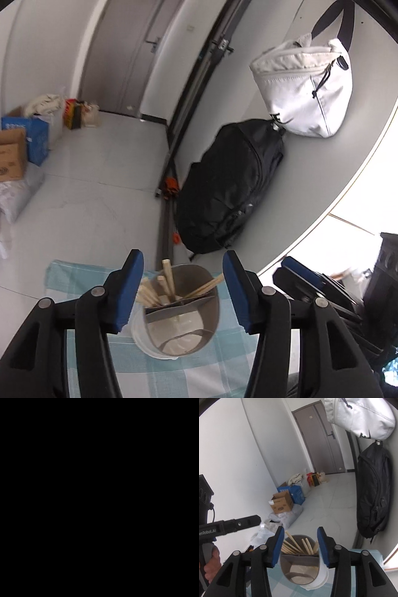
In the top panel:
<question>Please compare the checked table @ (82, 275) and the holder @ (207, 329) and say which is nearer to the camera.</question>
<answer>The holder is the nearer one.</answer>
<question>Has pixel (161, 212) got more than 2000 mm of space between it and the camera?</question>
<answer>no</answer>
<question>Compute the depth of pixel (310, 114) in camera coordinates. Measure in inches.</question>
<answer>The camera is 12.9 in from pixel (310, 114).</answer>
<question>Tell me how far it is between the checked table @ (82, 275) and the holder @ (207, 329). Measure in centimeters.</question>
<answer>Straight line: 25.5 cm.</answer>
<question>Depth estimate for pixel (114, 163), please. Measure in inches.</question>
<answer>About 50.9 in.</answer>
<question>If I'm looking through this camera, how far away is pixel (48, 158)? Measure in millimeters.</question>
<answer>Maybe 1009 mm.</answer>
